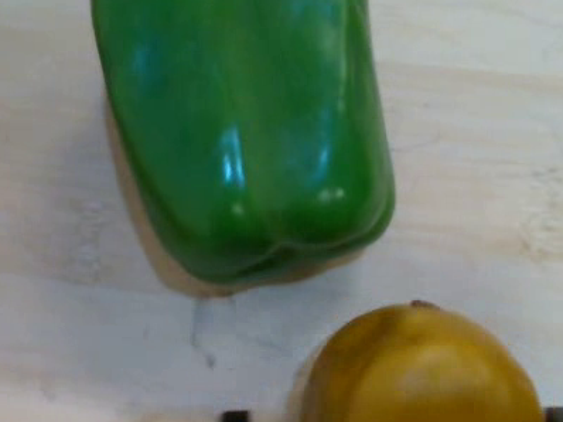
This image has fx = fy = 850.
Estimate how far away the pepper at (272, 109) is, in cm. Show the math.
Physical size ≈ 5.5 cm
Opposite edges: (117, 129), (378, 96)
Size in pixels = √((378 - 117)² + (129 - 96)²) = 263 px
Distance from the camera = focal length · physical size / size in pixels = 850 · 5.5 / 263 = 17.8 cm
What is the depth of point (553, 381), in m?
0.217
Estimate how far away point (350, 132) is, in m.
0.174
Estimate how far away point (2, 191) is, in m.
0.244
